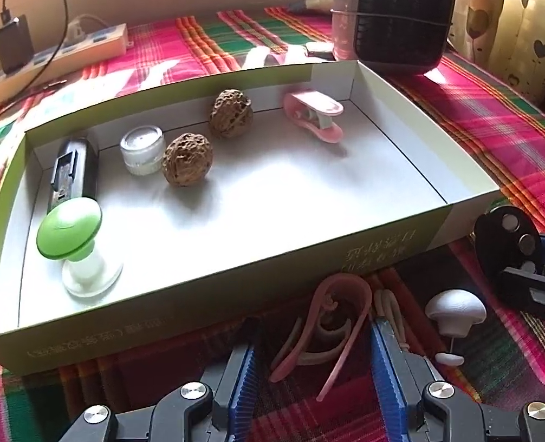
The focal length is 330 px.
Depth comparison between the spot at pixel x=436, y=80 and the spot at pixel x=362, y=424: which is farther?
the spot at pixel x=436, y=80
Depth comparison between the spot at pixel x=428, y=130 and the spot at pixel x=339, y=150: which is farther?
the spot at pixel x=339, y=150
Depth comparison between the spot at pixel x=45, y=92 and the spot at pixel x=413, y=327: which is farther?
the spot at pixel x=45, y=92
